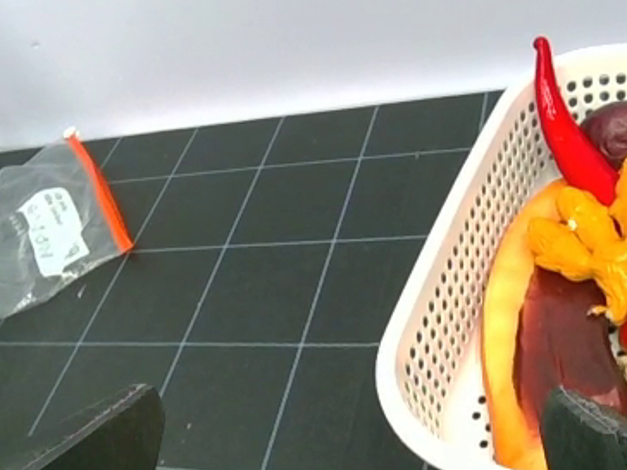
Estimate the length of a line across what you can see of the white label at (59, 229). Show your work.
Physical size: about 5.0 cm
Opposite edges: (30, 239), (80, 223)
Apparent size = sqrt((80 - 30)^2 + (239 - 223)^2) = 52 px
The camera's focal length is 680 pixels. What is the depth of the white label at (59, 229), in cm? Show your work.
Depth = focal length * physical size / apparent size = 680 * 5.0 / 52 = 65.4 cm
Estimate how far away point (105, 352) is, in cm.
55.6
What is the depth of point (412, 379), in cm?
38.2
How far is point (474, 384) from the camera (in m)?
0.434
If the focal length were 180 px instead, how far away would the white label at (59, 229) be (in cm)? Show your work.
Depth = focal length * physical size / apparent size = 180 * 5.0 / 52 = 17.3 cm
